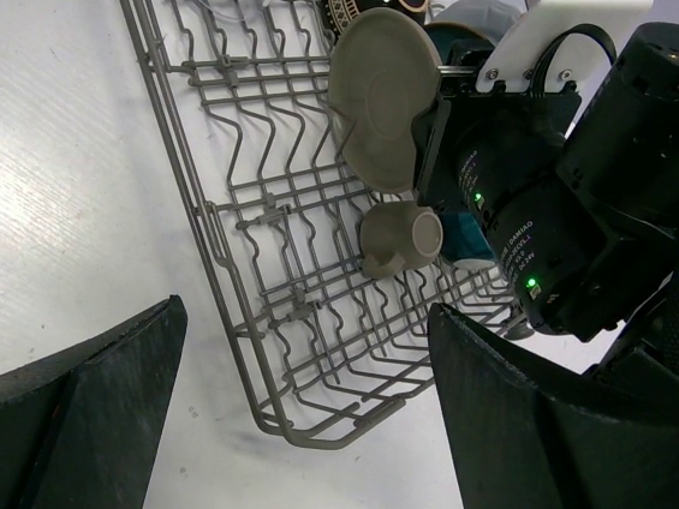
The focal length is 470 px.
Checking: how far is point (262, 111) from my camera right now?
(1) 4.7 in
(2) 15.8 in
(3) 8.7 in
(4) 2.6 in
(2) 15.8 in
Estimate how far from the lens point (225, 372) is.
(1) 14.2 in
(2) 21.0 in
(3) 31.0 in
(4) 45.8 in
(1) 14.2 in
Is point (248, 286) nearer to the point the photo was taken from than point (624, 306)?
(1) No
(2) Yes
(1) No
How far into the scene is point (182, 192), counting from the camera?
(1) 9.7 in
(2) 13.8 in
(2) 13.8 in
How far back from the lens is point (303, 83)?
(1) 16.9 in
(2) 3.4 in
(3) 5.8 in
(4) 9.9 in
(1) 16.9 in
